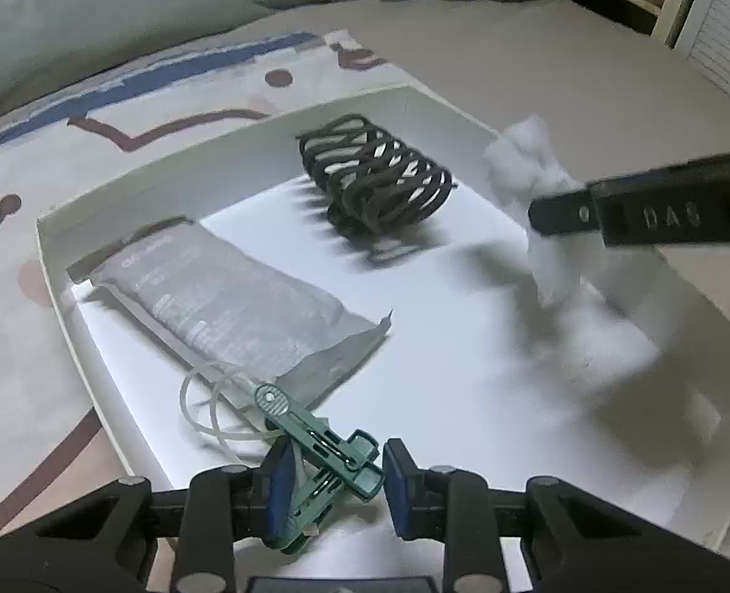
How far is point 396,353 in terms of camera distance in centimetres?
22.6

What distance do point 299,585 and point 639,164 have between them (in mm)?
508

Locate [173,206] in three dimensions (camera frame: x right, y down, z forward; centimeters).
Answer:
(-10.9, -5.3, 25.0)

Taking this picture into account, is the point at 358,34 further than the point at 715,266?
Yes

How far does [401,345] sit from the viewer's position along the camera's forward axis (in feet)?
0.752

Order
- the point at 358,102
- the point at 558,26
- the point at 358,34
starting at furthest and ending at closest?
1. the point at 558,26
2. the point at 358,34
3. the point at 358,102

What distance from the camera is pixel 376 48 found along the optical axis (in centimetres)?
50.0

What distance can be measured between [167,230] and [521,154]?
186mm

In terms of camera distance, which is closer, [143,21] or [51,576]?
[51,576]

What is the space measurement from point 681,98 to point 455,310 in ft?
2.399

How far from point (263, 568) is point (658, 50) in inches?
44.43

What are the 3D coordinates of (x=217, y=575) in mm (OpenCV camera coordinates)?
(-23, 42, 60)

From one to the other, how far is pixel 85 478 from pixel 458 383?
0.581 feet

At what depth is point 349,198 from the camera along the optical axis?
24.1 centimetres

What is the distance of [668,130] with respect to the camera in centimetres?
51.6

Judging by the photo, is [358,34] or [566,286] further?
[358,34]

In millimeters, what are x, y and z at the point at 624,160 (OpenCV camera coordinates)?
(268, -146, 421)

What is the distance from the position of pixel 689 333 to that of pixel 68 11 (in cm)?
63.1

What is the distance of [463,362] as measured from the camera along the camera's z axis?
0.227m

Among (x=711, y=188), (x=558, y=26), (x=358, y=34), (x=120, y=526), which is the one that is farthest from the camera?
(x=558, y=26)

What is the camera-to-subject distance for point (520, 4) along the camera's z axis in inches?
31.00

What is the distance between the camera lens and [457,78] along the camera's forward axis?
47.0 cm

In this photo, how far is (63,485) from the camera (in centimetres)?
16.0
